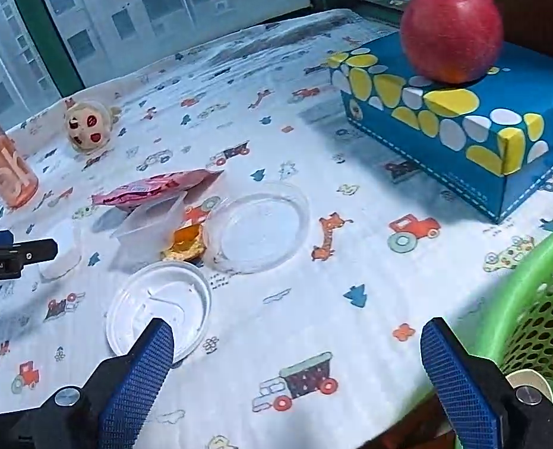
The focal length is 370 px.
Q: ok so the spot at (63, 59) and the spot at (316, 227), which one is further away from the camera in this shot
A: the spot at (63, 59)
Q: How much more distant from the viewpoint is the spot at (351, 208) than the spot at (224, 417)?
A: 10.0 cm
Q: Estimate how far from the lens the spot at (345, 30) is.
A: 63.7 cm
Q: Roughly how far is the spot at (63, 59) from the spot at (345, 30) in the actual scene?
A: 58.2 cm
